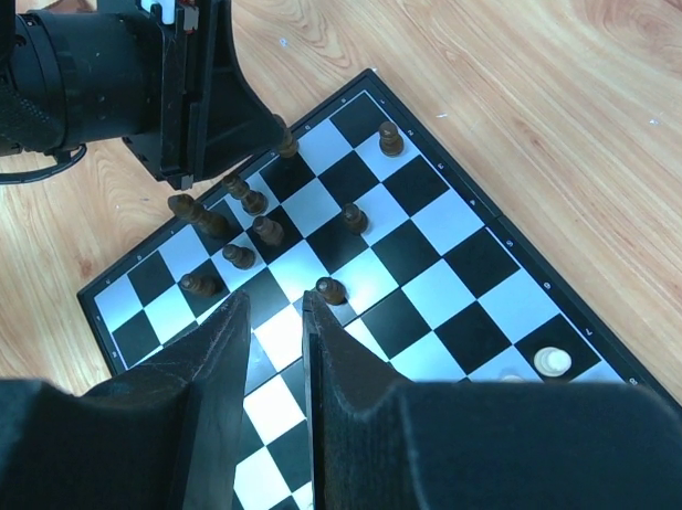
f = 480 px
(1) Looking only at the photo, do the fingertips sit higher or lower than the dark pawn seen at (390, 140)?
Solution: lower
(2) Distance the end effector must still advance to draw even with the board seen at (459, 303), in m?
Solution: 0.07 m
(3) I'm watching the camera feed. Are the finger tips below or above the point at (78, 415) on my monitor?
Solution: above
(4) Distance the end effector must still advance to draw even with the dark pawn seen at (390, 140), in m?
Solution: 0.17 m
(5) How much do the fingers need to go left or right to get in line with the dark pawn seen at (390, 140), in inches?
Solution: right by 3 in
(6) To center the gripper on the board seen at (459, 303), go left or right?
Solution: right
